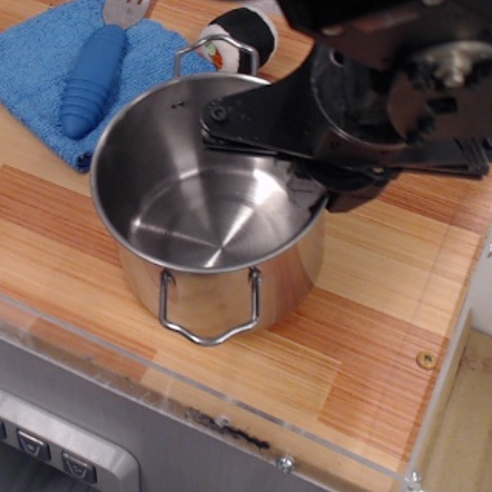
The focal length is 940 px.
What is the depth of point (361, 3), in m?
0.188
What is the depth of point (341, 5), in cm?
19.1
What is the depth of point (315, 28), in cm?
19.5
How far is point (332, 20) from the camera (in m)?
0.192
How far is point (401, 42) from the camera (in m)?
0.197
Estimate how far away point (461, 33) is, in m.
0.193
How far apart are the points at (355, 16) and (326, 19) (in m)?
0.007
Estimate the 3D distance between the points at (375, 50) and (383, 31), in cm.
0.9
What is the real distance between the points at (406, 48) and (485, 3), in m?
0.021
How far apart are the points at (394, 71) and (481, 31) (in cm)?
2.6
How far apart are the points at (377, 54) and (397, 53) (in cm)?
0.4
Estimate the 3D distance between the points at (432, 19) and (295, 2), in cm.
2.7
